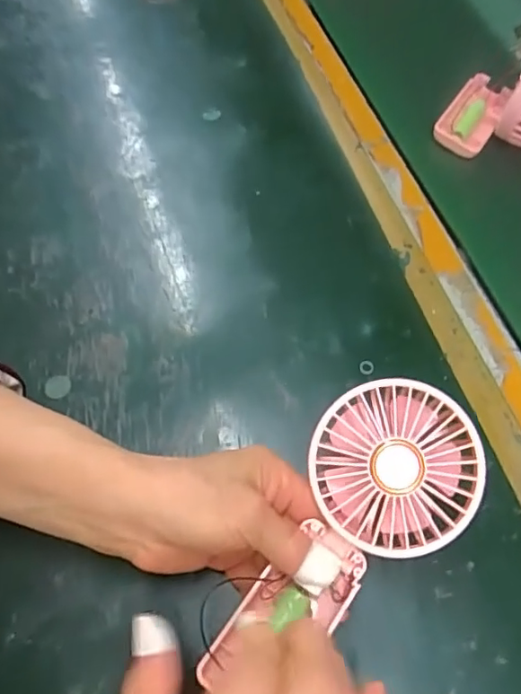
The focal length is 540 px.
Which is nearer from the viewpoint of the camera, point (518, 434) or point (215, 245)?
point (518, 434)

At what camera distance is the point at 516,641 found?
29.3cm

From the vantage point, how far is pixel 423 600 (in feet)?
1.004

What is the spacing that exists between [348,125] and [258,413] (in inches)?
11.01

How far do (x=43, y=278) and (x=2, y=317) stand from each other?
0.129 ft

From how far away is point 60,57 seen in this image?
0.521m

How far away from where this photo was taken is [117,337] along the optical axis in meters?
0.390

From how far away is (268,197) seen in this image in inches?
17.59

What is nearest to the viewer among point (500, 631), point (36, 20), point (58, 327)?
point (500, 631)

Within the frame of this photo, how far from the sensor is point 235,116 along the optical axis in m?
0.492

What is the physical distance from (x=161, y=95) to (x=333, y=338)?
278 millimetres

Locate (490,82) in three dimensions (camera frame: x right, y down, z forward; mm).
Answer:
(215, -246, 489)

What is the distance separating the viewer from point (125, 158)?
468mm

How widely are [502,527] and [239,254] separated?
0.261 meters

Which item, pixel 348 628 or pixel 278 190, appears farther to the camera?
pixel 278 190

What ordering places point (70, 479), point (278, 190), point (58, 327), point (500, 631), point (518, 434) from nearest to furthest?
point (70, 479)
point (500, 631)
point (518, 434)
point (58, 327)
point (278, 190)

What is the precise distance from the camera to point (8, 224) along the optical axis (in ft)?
1.470

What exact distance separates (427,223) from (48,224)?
0.982ft

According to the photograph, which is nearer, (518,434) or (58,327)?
(518,434)

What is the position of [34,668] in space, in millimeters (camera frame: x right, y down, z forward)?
(-119, 171, 302)

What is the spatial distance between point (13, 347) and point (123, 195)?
0.489 ft

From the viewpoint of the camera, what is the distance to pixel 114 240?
430 millimetres

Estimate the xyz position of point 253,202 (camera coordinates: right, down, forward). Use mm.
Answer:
(-4, -117, 443)
